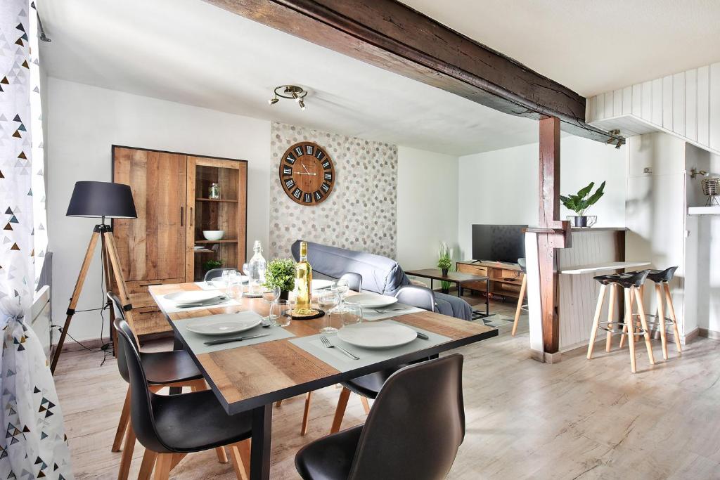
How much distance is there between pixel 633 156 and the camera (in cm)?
399

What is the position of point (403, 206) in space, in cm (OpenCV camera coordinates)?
(69, -53, 599)

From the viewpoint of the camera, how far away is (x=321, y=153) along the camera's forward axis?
16.5 ft

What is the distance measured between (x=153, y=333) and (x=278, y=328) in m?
2.67

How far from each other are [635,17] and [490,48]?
0.81m

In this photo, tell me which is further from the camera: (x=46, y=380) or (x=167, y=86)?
(x=167, y=86)

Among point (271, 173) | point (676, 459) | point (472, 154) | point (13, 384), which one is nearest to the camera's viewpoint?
point (13, 384)

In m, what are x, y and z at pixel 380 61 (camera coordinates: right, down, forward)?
(0.12, -1.03, 2.16)

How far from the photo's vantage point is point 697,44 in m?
2.45

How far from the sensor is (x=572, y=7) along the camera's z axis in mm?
2062

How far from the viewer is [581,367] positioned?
305cm

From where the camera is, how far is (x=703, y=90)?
9.05 ft

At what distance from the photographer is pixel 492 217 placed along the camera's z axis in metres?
6.08

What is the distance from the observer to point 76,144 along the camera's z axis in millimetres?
3426

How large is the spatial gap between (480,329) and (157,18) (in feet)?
8.37

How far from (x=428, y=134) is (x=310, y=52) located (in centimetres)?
272

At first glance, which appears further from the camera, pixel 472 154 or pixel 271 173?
pixel 472 154

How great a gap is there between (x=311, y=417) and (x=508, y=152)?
5.09 metres

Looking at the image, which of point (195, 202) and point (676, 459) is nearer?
point (676, 459)

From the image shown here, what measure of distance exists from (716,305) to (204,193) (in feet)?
17.6

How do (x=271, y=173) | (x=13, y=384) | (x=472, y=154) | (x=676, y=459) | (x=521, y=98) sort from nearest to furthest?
1. (x=13, y=384)
2. (x=676, y=459)
3. (x=521, y=98)
4. (x=271, y=173)
5. (x=472, y=154)

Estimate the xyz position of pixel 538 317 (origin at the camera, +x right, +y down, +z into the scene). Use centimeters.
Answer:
(156, 68, 328)

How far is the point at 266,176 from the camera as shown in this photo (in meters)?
4.55
